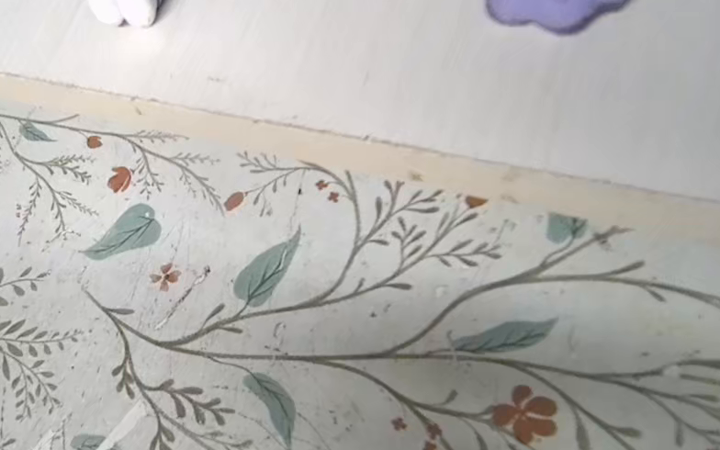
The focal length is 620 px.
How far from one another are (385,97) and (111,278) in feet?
0.409

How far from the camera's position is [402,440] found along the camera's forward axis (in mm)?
195

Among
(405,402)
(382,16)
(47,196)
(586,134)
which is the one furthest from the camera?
(47,196)

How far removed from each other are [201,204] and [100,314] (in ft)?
0.184

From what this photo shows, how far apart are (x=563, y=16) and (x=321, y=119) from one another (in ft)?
0.187

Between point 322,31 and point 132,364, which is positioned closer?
point 322,31

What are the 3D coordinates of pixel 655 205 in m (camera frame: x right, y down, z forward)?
(0.058, -0.003, 0.154)

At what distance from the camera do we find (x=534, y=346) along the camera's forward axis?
0.672ft

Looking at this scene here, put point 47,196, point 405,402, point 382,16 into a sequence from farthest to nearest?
point 47,196, point 405,402, point 382,16

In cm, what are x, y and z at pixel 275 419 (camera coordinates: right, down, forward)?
(-2.8, 5.9, 19.9)

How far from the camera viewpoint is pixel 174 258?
0.227 m

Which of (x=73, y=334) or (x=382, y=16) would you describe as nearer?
(x=382, y=16)

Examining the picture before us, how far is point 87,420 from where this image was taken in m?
0.202

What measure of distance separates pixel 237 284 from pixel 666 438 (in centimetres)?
13.0

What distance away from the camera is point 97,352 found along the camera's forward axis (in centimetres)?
21.2

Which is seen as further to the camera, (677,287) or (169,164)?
(169,164)

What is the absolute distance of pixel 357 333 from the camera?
210mm

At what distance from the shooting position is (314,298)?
21.6 centimetres

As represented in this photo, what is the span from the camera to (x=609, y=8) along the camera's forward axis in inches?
6.61

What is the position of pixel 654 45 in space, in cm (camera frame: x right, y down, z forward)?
(6.1, -3.6, 16.6)

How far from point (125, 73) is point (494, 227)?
12.7 cm

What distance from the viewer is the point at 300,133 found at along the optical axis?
0.552ft

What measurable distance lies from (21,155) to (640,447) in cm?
24.8
